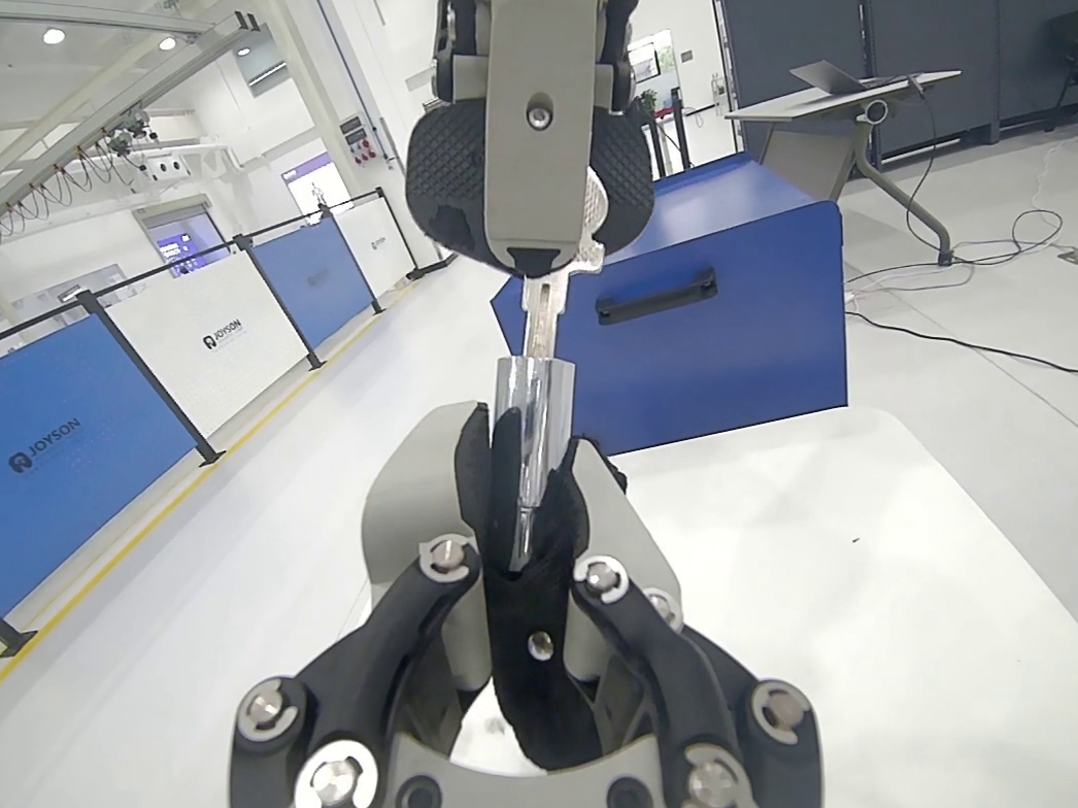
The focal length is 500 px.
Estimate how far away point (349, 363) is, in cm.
406.8
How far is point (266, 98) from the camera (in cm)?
511.3
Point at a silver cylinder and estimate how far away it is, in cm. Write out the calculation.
Pixel: (530, 386)
Opposite edges: (523, 563), (536, 358)
Size in the image = sqrt((536 - 523)^2 + (563 - 358)^2) = 205 px
Real size ≈ 4.7 cm
Distance = focal length * real size / size in the image = 500 * 4.7 / 205 = 11.5 cm
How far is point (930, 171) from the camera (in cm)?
298.6
